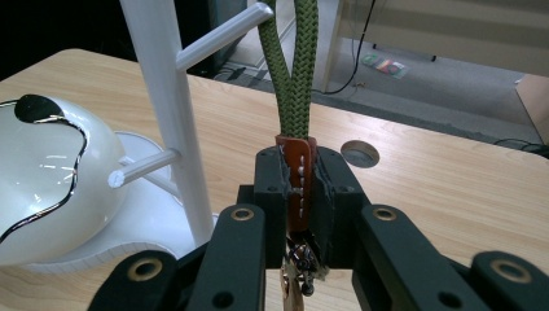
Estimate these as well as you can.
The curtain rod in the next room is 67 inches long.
Let me know the depth of the white pole stand seen at 170,117. Answer: Around 14 centimeters.
If I drew a straight line from the white pole stand seen at 170,117 to the spot at pixel 392,29, how long would it be? Answer: Looks like 138 centimeters.
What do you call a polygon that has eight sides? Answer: A polygon with eight sides is called an octagon.
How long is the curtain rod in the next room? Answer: 67 inches
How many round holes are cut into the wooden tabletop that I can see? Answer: One
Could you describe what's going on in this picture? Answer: A dark gripper is holding a strap made of green braided cord with a brown leather-like piece, with some metal bits hanging below it. A white stand with pegs and a shiny white rounded object sit to the left on a light wooden table. Behind the table there is a grey floor with some cables.
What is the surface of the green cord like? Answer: It has a tightly woven, braided texture.
